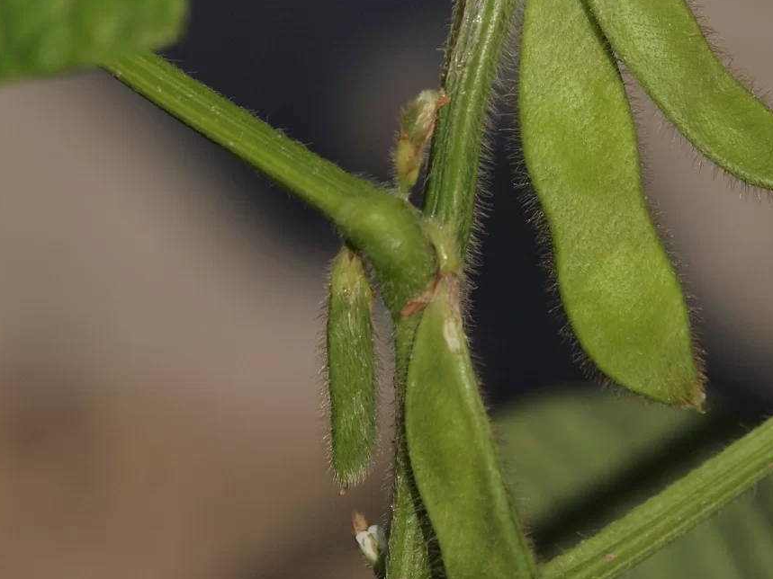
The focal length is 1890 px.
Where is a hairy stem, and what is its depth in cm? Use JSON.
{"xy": [485, 14], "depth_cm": 14.1}
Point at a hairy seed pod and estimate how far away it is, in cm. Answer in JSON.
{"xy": [596, 192], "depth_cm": 14.8}
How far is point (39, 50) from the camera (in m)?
0.10
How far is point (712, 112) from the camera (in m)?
0.15
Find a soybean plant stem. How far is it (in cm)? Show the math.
Location: (293, 171)
Opposite edges: (122, 55), (433, 271)
Size in the image = sqrt((433 - 122)^2 + (271 - 55)^2) = 379 px
Actual size: about 2.7 cm
Distance from the camera = focal length * actual size / size in the image = 1890 * 2.7 / 379 = 13.5 cm
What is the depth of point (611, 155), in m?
0.15
